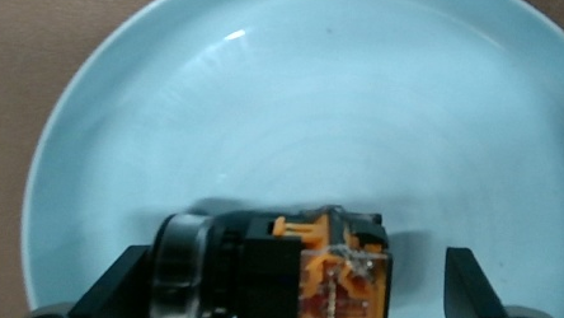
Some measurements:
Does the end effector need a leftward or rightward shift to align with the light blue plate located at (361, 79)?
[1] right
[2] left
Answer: 1
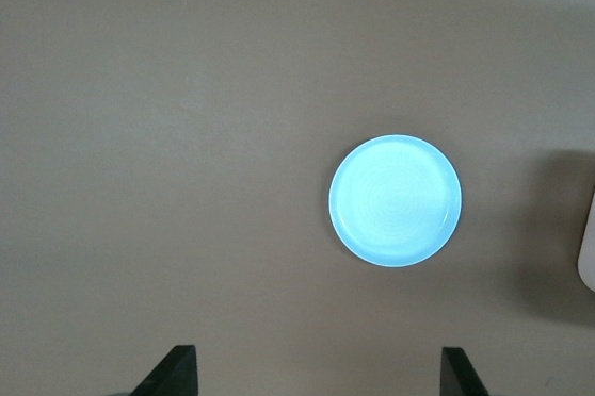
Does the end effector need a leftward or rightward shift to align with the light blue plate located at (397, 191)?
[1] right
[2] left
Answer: 1
